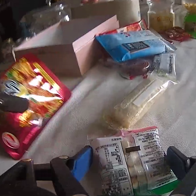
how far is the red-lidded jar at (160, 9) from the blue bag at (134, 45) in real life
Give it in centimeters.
21.2 cm
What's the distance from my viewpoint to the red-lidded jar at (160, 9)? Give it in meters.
0.405 m
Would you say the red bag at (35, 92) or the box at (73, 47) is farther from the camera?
the box
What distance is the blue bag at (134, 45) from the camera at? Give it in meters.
0.300 m
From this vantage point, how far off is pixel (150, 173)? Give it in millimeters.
111 mm
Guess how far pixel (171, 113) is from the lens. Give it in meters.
0.193 m
